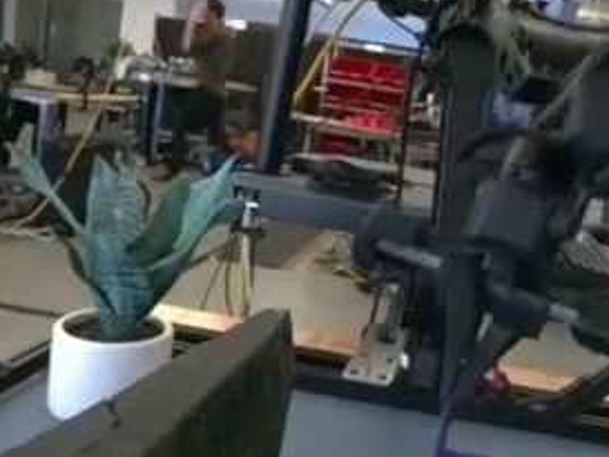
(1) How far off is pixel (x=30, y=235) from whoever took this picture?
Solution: ~184.4 in
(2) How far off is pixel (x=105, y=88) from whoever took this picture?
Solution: ~205.7 in
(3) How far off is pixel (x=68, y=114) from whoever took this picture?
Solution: ~203.9 in
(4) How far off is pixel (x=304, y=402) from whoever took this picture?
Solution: ~28.9 in
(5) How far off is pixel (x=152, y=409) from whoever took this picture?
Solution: ~3.0 in
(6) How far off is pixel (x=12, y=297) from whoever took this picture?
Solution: ~141.5 in
